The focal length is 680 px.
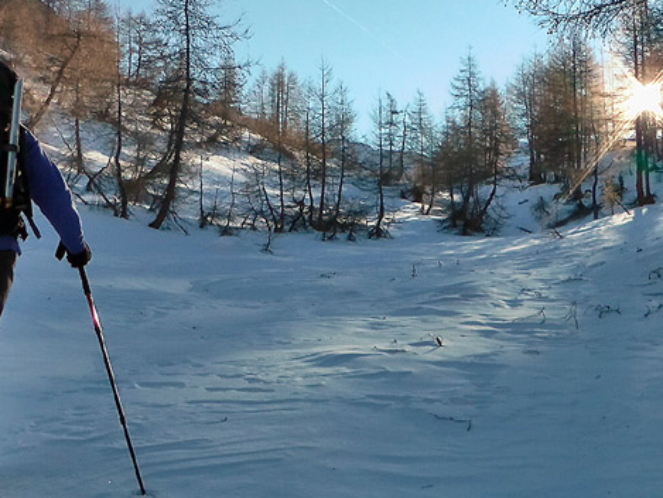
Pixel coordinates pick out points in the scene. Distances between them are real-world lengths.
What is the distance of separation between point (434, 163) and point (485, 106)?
547 centimetres

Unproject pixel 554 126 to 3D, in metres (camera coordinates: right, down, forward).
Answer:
(14.72, -8.08, 44.78)

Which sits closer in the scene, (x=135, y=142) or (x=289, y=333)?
(x=289, y=333)

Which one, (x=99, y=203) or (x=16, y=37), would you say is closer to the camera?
(x=99, y=203)

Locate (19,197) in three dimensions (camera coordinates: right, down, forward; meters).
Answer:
(-1.49, -0.25, 3.23)

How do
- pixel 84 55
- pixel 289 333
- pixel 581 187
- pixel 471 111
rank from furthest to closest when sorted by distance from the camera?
pixel 471 111, pixel 581 187, pixel 84 55, pixel 289 333

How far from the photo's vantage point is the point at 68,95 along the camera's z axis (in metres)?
36.5

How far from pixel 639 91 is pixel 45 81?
28006 millimetres

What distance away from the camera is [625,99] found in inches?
1356

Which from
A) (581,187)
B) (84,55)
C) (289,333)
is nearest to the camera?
(289,333)

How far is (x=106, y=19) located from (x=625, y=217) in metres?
34.5

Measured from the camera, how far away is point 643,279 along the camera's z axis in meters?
10.7

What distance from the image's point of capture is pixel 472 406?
4764mm

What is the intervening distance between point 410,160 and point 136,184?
34381mm

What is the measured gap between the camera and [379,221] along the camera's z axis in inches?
1330

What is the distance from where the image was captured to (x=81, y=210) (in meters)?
24.6

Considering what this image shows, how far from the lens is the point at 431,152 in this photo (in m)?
51.2

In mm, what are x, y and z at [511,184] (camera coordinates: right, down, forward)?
(13915, -5016, 52737)

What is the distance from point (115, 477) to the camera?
3464 millimetres

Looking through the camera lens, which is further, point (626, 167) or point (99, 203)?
point (626, 167)

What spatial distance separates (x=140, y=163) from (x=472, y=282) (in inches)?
754

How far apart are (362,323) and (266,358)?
7.07ft

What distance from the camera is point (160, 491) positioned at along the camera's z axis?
129 inches
